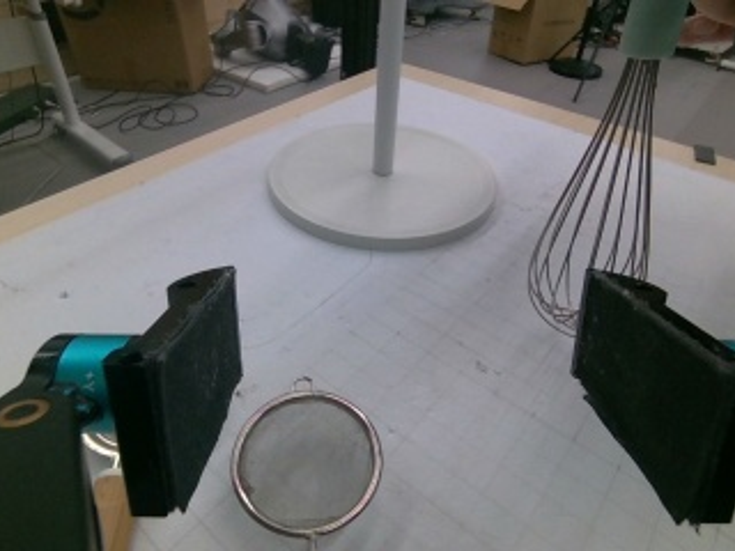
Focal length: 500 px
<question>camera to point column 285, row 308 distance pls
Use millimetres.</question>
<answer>Approximately 336 millimetres.</answer>
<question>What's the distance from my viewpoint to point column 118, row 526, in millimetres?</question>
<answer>Close to 205 millimetres.</answer>
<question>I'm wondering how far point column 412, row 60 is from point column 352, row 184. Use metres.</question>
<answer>Approximately 2.346 metres.</answer>
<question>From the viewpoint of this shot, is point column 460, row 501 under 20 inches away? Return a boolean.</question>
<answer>True</answer>
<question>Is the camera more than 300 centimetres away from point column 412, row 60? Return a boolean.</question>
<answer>False</answer>
